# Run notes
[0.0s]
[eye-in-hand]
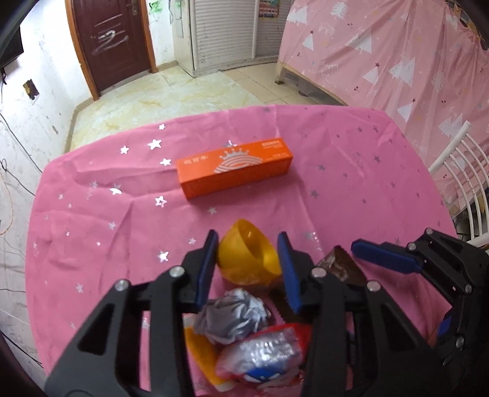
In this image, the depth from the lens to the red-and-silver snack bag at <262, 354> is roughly 6.8 cm.
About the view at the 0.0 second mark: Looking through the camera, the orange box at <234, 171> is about 13.9 cm away.
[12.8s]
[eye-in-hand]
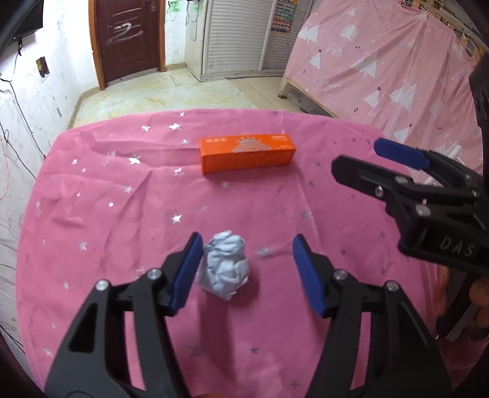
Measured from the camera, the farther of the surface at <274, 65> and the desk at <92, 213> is the surface at <274, 65>.
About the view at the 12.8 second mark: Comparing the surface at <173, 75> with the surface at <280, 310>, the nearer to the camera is the surface at <280, 310>.
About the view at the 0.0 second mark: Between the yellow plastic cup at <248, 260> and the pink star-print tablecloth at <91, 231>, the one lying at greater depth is the pink star-print tablecloth.
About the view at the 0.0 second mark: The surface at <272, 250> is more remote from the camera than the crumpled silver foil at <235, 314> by 3.2 cm.
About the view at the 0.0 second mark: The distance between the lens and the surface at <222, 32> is 140.4 cm.
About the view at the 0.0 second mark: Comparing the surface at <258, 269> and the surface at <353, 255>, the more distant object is the surface at <353, 255>.
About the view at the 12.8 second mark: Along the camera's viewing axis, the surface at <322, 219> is 16.6 cm out.
